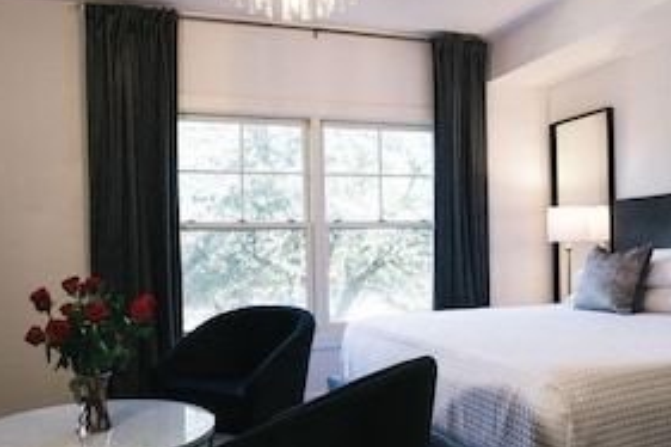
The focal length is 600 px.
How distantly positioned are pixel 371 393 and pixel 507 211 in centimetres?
363

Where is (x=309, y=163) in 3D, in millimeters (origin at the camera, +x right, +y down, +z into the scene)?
(-190, -420, 4352)

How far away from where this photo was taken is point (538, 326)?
2853 mm

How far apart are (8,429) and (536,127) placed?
13.7 feet

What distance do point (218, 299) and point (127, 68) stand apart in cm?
162

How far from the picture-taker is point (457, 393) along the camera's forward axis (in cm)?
224

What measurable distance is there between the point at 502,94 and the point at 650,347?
298cm

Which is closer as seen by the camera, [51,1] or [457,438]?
[457,438]

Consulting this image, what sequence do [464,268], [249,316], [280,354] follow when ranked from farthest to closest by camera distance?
[464,268]
[249,316]
[280,354]

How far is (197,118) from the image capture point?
4.11 meters

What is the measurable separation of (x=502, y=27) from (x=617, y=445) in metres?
3.46

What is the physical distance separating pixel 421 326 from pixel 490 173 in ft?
7.17

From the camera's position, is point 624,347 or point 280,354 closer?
point 624,347

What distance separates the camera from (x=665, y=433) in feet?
6.08

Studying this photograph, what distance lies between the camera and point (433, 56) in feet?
15.0

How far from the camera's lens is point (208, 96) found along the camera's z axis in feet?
13.4

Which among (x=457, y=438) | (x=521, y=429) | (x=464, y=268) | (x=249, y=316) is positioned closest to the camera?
(x=521, y=429)

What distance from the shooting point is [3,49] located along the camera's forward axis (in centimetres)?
373

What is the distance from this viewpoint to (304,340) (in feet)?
9.85

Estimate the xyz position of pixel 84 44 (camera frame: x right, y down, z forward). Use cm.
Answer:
(-159, -112, 383)

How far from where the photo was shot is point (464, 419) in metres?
2.19

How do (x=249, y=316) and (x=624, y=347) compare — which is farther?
(x=249, y=316)

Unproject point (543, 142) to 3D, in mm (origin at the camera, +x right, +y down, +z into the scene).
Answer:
(1674, -642, 4888)
